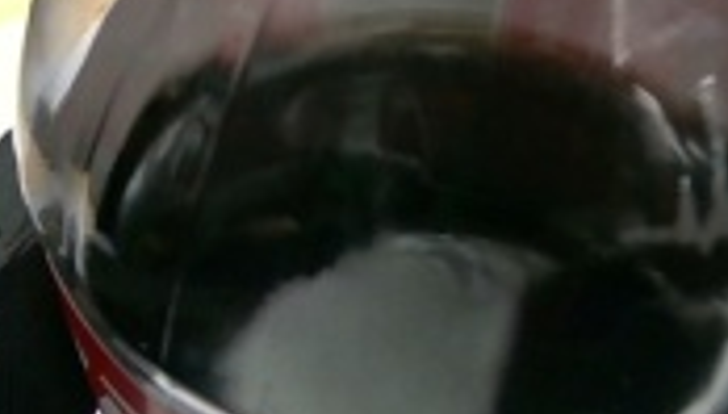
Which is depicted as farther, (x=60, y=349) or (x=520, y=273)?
(x=60, y=349)

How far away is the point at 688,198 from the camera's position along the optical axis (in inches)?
2.50

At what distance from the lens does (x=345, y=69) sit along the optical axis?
63 millimetres

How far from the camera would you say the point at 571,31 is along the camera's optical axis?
2.44 inches

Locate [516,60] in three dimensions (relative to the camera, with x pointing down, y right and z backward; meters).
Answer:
(-0.010, 0.011, -0.063)

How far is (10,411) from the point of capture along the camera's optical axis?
8.0 centimetres

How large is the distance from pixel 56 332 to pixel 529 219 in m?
0.046

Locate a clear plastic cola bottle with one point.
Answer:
(474, 223)

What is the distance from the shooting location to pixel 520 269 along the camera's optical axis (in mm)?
64

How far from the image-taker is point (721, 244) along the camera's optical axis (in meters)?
0.064

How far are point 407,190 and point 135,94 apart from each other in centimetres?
2.2

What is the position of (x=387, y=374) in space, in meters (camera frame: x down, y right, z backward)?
(0.011, 0.002, -0.064)

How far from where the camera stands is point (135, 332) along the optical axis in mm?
68

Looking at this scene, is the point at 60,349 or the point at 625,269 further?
the point at 60,349

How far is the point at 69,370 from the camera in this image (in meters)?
0.086
